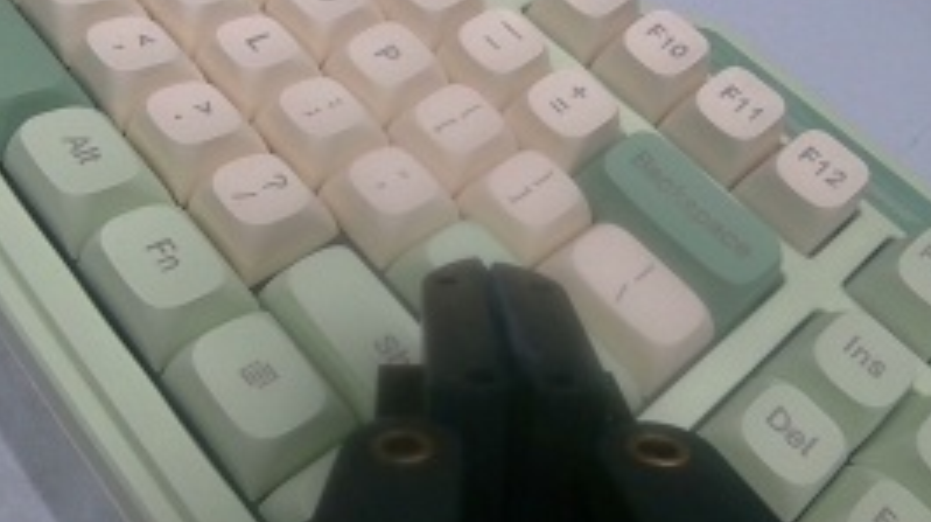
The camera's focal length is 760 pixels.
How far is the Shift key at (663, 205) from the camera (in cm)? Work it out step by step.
Physical span ≈ 3.6 cm
Edge pixels: (605, 153), (763, 297)
Span in pixels = √((763 - 605)² + (297 - 153)²) = 214 px
Distance from the camera = focal length · physical span / span in pixels = 760 · 3.6 / 214 = 12.8 cm
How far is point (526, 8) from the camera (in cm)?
15.9
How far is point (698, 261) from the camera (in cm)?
12.3
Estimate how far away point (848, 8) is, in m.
0.248
